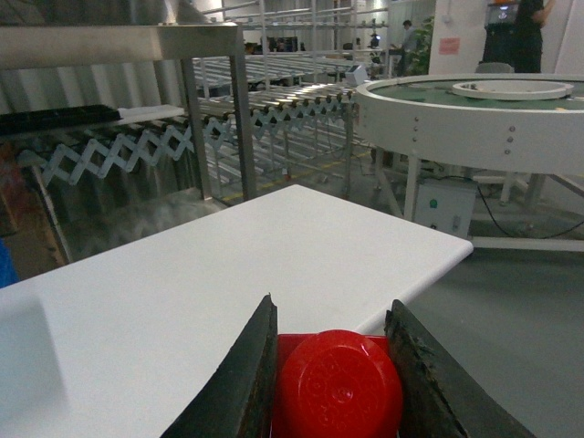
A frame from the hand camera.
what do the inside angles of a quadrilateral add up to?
360 degrees
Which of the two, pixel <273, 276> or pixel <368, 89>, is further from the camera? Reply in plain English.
pixel <368, 89>
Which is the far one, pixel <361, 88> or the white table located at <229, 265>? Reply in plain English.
Pixel <361, 88>.
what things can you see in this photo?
white tabletop, red round object, black gripper fingers, metal racks, conveyors, people
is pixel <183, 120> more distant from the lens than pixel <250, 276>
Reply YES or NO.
YES.
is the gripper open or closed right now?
it's partly open, with its fingers on either side of a red object.
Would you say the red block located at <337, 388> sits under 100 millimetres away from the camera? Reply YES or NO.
YES.
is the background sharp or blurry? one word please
sharp
